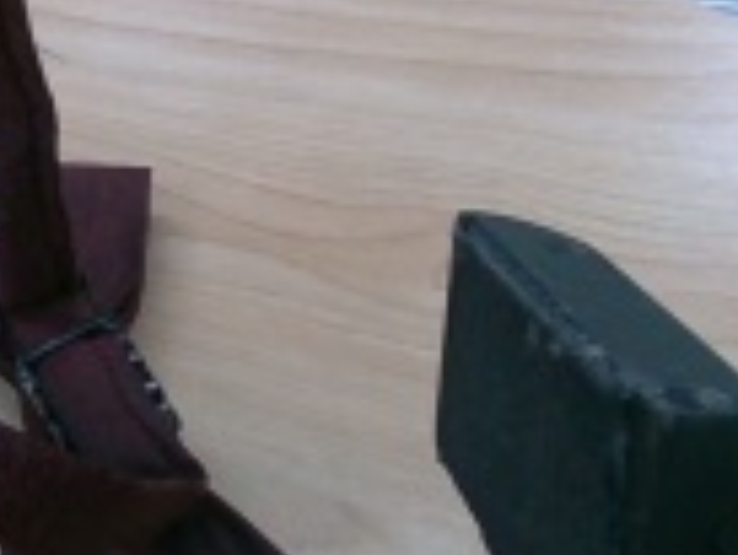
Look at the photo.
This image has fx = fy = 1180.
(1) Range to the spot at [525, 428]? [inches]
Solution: Depth: 3.6 inches.
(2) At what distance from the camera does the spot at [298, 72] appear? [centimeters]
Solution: About 27.2 centimeters from the camera.
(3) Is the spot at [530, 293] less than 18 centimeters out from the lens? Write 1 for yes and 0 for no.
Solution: 1
